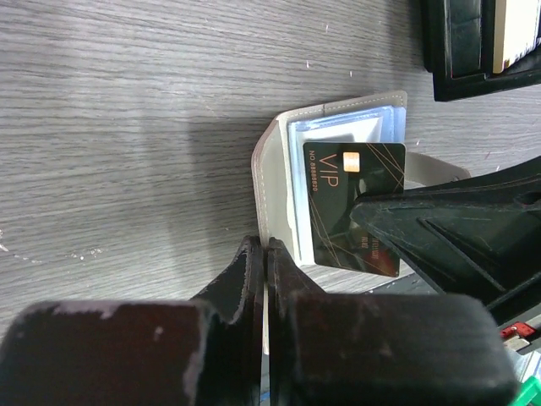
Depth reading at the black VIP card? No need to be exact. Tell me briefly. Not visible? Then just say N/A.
Somewhere near 18 centimeters.
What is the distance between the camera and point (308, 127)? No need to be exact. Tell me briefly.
Roughly 19 centimeters.
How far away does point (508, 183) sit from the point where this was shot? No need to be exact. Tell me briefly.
About 15 centimeters from the camera.
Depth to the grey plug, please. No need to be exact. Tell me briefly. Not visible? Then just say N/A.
N/A
